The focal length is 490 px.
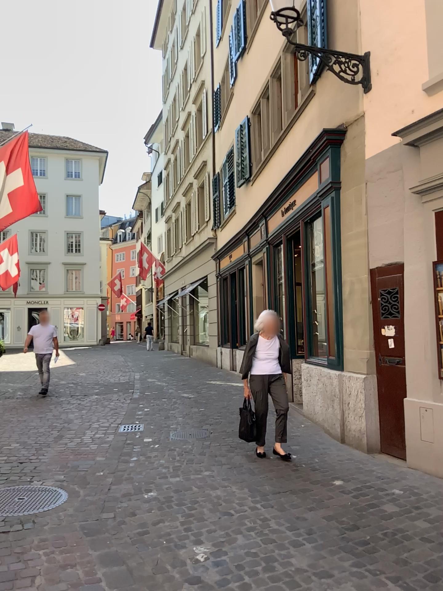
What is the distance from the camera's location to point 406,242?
4.58 meters

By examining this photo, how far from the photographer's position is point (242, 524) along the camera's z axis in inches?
134

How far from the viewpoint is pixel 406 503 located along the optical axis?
361cm

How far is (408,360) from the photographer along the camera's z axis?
177 inches

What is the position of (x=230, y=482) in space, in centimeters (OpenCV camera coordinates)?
(7, 162, 423)

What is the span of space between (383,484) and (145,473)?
6.86 ft

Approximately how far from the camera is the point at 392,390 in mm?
4727

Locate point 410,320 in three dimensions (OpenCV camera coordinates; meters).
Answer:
(1.72, 0.25, 4.49)

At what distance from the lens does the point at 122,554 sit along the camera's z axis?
3039 mm

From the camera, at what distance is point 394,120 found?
4.76 metres

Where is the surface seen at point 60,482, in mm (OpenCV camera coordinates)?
(-1421, 1650, 4301)

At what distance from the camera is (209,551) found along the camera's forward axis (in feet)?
9.92

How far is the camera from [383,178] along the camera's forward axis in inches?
190

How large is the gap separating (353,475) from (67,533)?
239 centimetres
